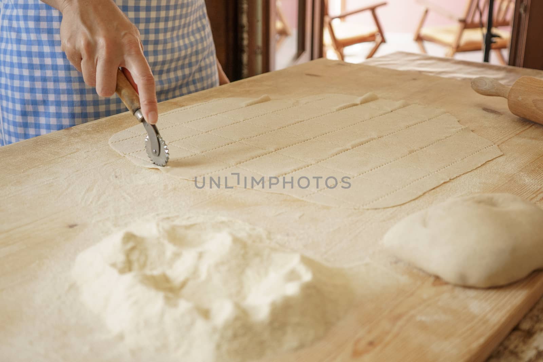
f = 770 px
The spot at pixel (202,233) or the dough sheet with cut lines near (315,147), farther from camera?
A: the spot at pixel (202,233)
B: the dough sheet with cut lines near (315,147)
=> B: the dough sheet with cut lines near (315,147)
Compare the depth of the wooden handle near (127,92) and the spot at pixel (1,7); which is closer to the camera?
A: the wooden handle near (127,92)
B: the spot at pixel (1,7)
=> A: the wooden handle near (127,92)
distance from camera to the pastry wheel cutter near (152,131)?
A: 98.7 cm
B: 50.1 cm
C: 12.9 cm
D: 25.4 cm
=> A: 98.7 cm
